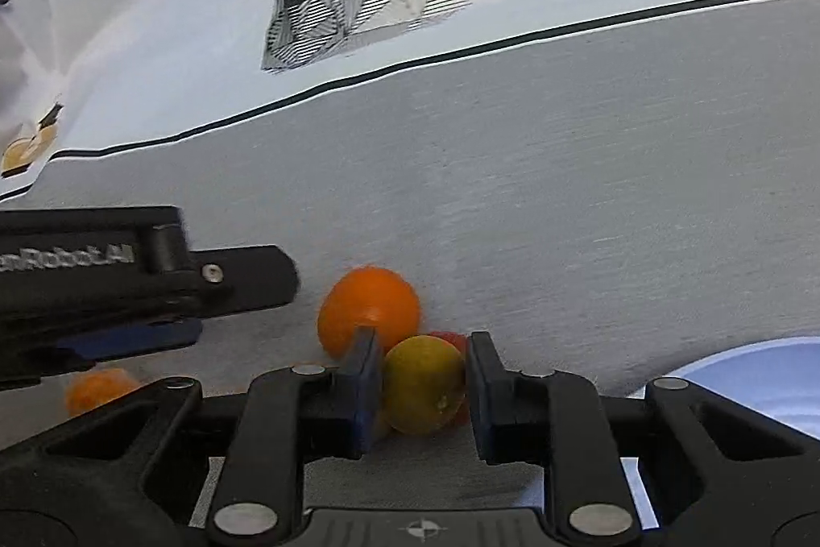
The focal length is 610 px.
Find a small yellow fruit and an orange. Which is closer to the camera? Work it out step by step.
Small yellow fruit: at (423, 374), depth: about 13.5 cm
Orange: at (97, 385), depth: about 20.8 cm
Compare the depths: 13.5 < 20.8
Closer: small yellow fruit
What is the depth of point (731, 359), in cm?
16.0
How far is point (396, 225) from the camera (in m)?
0.255
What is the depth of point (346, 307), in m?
0.186
